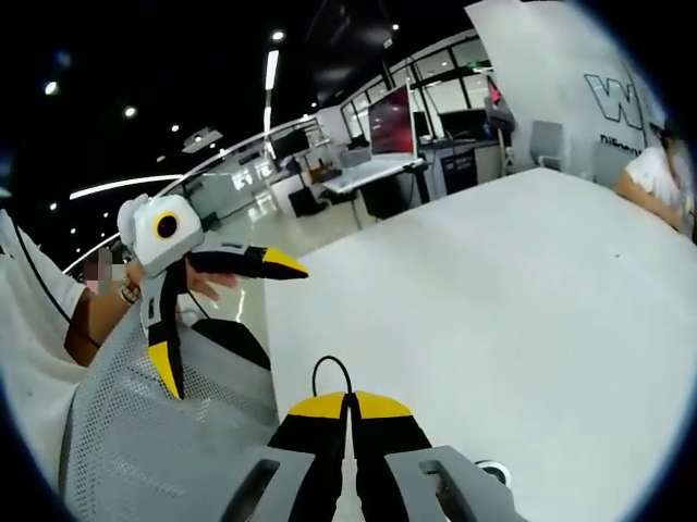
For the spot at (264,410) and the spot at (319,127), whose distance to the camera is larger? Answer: spot at (319,127)
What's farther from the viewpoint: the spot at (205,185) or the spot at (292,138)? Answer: spot at (205,185)
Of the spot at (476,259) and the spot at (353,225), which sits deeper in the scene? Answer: spot at (353,225)
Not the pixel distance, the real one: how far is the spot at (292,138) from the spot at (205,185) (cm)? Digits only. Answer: 285
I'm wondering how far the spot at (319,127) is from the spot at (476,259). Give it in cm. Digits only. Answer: 558
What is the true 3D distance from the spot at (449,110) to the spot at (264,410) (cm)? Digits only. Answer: 411
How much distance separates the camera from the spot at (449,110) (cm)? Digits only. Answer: 268
